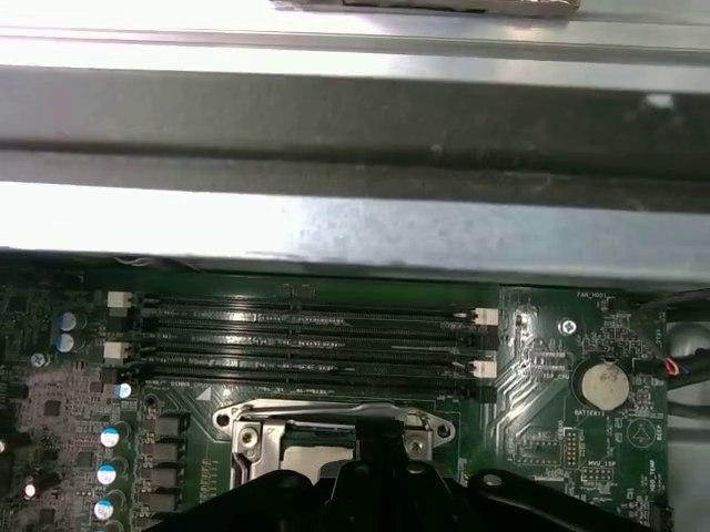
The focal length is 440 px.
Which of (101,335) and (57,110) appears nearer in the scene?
(57,110)

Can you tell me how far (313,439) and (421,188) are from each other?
6.32 inches

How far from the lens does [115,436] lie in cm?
17.9

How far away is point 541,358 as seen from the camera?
0.619 feet

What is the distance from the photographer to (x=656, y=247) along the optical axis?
0.141 ft

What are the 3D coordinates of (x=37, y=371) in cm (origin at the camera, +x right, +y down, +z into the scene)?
(-13.7, 4.4, 18.9)

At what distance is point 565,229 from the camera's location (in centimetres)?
4.3

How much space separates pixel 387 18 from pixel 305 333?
0.168 metres

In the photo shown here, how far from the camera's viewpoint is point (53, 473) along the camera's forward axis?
0.603 feet

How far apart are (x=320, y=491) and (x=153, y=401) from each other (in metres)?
0.109

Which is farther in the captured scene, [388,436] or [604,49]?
[604,49]

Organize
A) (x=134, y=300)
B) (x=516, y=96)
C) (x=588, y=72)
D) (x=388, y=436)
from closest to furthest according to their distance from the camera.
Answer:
1. (x=516, y=96)
2. (x=388, y=436)
3. (x=134, y=300)
4. (x=588, y=72)

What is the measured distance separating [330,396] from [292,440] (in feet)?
0.077

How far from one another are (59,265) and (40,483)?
0.298 feet

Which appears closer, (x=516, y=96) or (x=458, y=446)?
(x=516, y=96)

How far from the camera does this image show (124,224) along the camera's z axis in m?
0.043

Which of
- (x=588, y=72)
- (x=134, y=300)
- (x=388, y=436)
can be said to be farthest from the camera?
(x=588, y=72)

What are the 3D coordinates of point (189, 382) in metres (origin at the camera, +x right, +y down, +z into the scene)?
(-0.070, 0.048, 0.188)

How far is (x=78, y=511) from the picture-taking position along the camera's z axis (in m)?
0.184

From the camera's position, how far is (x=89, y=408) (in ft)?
0.617

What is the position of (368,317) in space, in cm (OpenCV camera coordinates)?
(0.7, 2.0, 18.9)

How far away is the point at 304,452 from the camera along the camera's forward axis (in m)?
0.178

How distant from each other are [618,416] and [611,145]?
0.607 feet
